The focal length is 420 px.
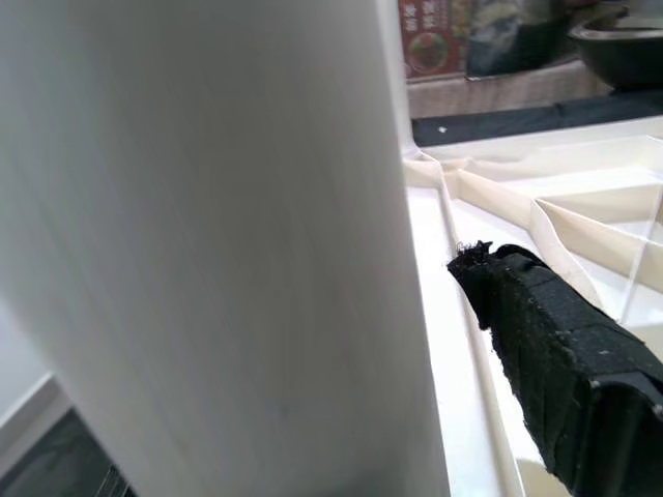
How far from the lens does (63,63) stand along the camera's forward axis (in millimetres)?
37

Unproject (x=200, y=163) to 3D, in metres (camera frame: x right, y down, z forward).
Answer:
(-0.013, -0.008, 0.043)

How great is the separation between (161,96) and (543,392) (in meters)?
0.069

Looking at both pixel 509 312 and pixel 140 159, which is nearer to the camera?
pixel 140 159

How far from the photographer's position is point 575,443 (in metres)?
0.062

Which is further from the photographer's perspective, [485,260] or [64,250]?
[485,260]

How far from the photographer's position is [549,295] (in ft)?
0.239

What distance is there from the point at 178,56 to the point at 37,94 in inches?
0.53

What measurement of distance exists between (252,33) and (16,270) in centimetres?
4.0

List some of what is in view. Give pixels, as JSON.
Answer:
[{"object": "leg", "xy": [207, 237]}]

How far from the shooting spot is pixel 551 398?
6.5 centimetres

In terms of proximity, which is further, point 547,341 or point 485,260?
point 485,260

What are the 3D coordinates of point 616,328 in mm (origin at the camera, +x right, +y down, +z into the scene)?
(45, 13, 66)

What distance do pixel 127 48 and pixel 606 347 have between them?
72 mm

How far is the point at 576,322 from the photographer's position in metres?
0.066

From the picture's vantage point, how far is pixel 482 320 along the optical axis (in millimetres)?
90

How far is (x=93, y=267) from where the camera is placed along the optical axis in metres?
0.048

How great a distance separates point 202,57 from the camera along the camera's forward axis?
39 millimetres
